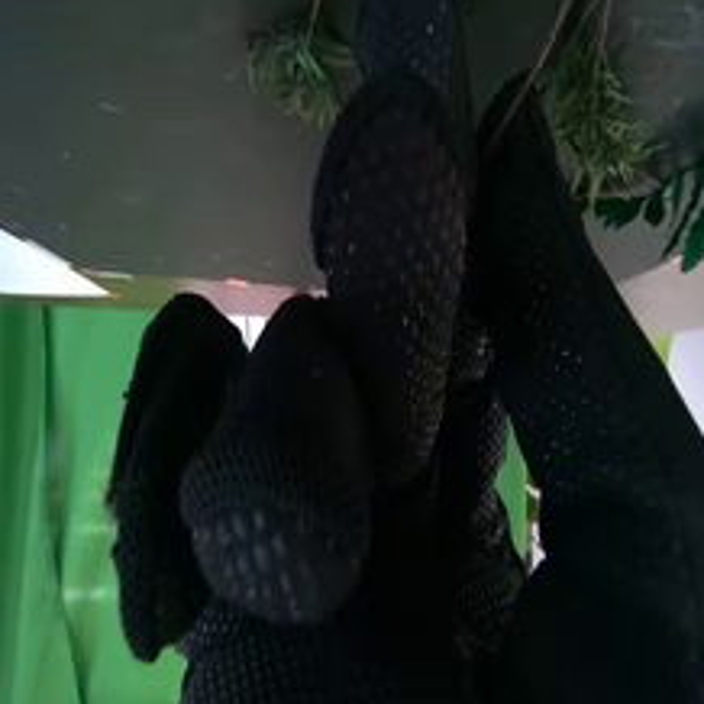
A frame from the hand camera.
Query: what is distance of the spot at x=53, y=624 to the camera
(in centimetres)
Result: around 106.6 centimetres
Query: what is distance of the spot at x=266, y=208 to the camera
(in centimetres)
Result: around 18.8 centimetres
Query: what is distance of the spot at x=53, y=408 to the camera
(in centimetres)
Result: around 112.1 centimetres
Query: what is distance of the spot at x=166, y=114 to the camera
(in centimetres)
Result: around 12.8 centimetres
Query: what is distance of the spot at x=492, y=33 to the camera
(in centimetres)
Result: around 10.3 centimetres
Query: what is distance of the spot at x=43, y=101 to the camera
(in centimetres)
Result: around 12.1 centimetres
